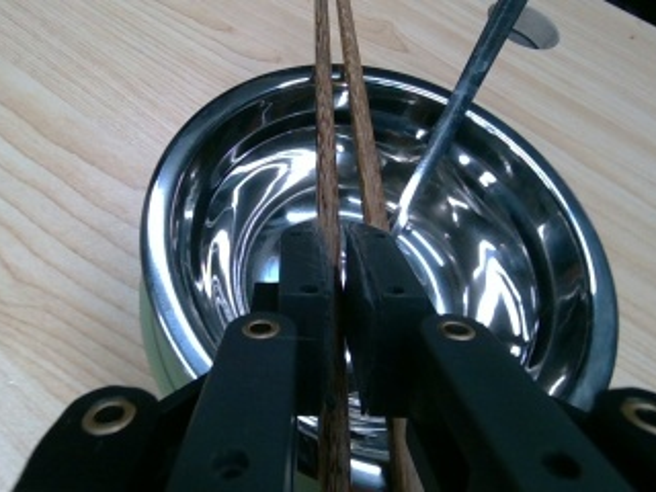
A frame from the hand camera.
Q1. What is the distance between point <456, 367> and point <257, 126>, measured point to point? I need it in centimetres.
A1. That's roughly 11.1 centimetres.

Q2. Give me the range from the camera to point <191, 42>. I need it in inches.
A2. Depth: 8.9 inches.

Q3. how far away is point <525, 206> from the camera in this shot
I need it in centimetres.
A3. About 15.8 centimetres from the camera.

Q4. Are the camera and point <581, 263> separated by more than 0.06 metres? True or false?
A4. true

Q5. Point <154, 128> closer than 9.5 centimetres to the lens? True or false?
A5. false

